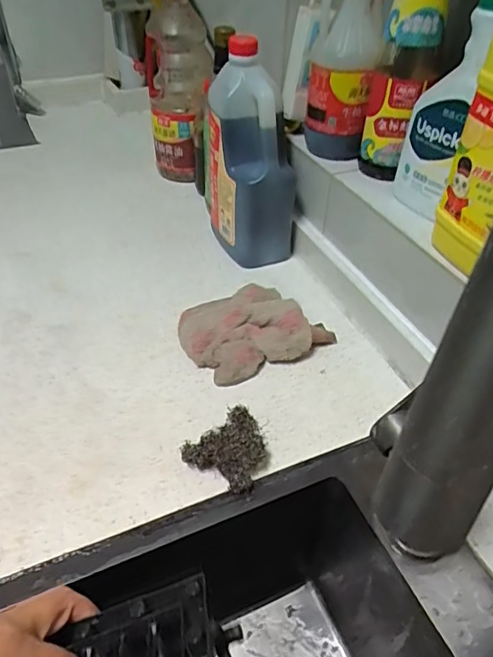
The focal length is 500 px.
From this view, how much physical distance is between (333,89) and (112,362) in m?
0.39

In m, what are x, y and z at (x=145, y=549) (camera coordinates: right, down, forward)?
(-0.081, 0.177, 0.399)

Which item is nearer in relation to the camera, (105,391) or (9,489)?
(9,489)

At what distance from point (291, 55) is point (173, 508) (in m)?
0.53

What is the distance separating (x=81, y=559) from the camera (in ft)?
1.28

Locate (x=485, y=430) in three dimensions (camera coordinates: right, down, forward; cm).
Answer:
(5.1, 2.2, 10.6)

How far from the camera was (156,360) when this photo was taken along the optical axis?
0.54m

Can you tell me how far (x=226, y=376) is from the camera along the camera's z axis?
522mm

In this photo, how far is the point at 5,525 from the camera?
407mm

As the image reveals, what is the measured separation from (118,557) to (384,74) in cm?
54.3

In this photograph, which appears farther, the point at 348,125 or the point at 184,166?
the point at 184,166

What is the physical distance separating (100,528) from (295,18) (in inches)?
23.47

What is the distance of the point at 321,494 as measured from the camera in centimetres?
45.4

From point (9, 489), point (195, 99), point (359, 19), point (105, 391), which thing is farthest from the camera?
point (195, 99)

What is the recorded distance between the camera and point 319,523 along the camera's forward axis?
1.577 ft

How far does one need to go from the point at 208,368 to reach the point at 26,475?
198 millimetres

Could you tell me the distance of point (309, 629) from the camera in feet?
1.79

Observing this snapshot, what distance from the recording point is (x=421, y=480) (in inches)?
4.40

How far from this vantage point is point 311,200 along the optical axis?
64.8cm

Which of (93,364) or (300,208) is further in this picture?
(300,208)

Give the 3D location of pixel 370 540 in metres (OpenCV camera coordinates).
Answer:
(0.135, 0.233, 0.547)

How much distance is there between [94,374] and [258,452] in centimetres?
19.7

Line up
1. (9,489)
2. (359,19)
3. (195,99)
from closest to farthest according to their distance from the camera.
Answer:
(9,489) < (359,19) < (195,99)
